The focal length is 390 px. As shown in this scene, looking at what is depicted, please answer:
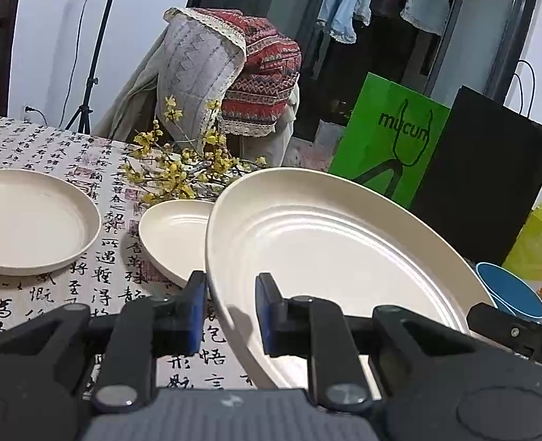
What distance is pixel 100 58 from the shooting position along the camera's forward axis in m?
1.66

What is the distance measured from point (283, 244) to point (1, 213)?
37.7 centimetres

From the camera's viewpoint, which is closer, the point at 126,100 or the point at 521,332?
the point at 521,332

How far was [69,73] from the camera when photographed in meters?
1.68

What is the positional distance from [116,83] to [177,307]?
6.359 feet

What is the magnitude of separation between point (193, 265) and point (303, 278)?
289mm

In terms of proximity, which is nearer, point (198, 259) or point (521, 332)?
point (521, 332)

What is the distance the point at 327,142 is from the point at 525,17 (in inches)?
96.02

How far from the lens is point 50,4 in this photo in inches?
52.29

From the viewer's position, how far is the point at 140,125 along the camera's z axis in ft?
4.29

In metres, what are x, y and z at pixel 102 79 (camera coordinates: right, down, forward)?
(-0.820, -0.687, 1.711)

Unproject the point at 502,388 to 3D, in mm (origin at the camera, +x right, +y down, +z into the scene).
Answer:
(44, 32, 59)

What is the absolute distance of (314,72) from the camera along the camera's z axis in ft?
9.70

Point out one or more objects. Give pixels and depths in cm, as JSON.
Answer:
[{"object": "medium cream plate", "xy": [14, 221], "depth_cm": 39.8}, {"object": "small cream plate", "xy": [174, 234], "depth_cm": 50.1}, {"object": "large cream plate", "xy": [332, 255], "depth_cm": 23.4}]

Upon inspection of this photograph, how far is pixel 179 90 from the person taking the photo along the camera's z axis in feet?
3.63

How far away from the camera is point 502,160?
74.2 centimetres

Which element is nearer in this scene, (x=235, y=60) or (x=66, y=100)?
(x=235, y=60)

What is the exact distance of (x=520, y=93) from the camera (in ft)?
8.53
